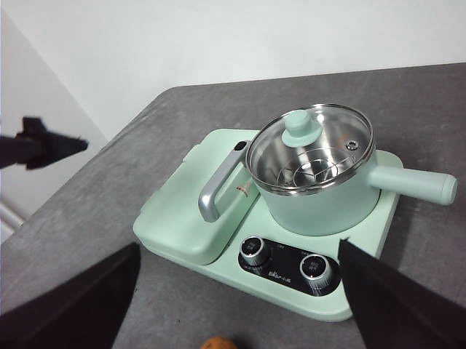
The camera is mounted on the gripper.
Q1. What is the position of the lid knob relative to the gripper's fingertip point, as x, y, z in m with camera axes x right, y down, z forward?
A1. (0.074, -0.079, 0.257)

